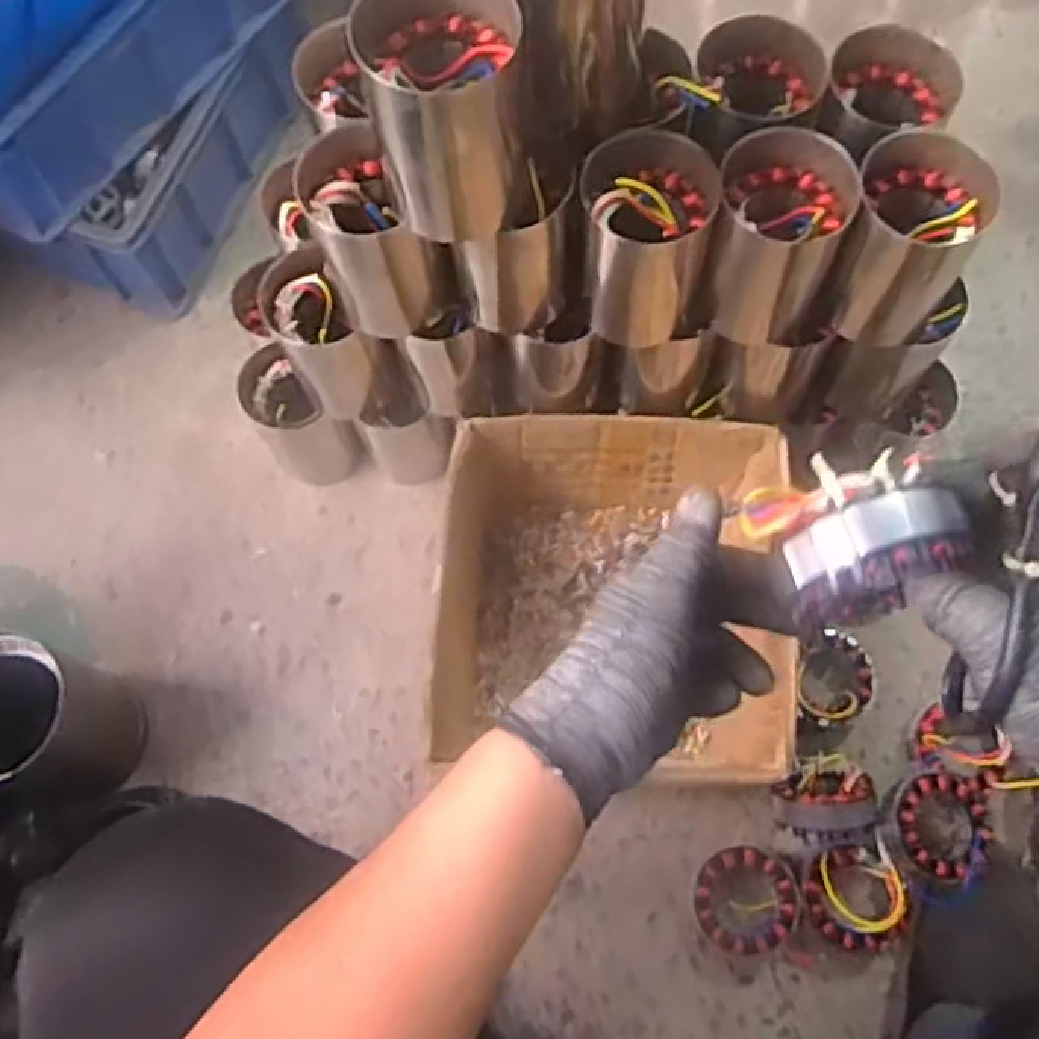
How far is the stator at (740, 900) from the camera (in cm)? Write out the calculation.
Endpoints: (745, 844), (745, 956)
Physical span ≈ 9.5 cm
Span in pixels = 956 - 844 = 112 px
Focal length ≈ 1000 px
Distance = focal length × physical span / span in pixels = 1000 × 9.5 / 112 = 84.8 cm
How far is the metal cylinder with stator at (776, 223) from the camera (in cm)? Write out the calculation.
Endpoints: (797, 126), (773, 344)
Physical span ≈ 16.3 cm
Span in pixels = √((797 - 773)² + (344 - 126)²) = 219 px
Distance = focal length × physical span / span in pixels = 1000 × 16.3 / 219 = 74.4 cm
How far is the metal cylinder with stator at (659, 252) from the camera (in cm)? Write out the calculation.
Endpoints: (651, 129), (651, 348)
Physical span ≈ 16.1 cm
Span in pixels = 348 - 129 = 219 px
Distance = focal length × physical span / span in pixels = 1000 × 16.1 / 219 = 73.5 cm
